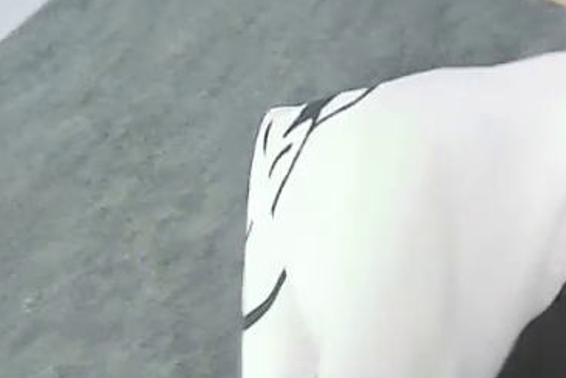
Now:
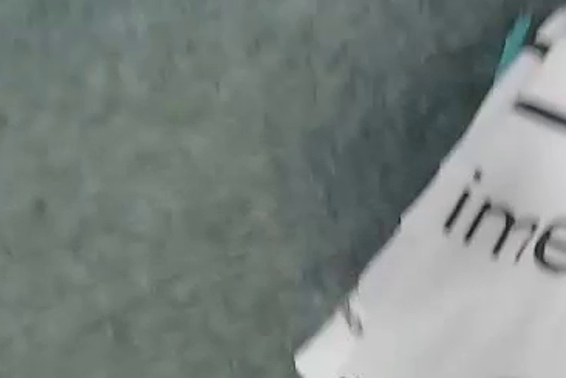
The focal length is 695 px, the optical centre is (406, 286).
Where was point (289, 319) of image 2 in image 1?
out of view
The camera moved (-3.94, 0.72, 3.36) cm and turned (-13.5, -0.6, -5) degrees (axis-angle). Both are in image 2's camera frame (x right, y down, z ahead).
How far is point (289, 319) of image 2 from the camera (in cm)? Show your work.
Same point in image 1: out of view, so can't triangulate
Estimated depth ~ 24.8 cm
